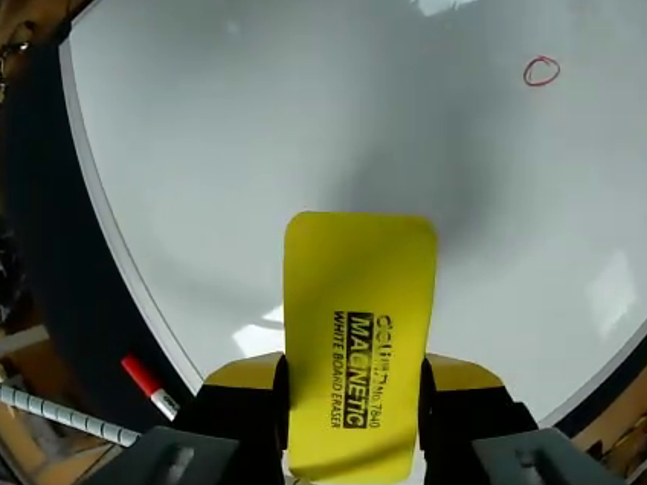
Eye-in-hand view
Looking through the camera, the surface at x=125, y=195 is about 21 cm away.
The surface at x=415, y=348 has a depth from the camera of 10 cm.
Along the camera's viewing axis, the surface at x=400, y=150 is 19 cm out.
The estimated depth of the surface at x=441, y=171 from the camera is 19 cm.
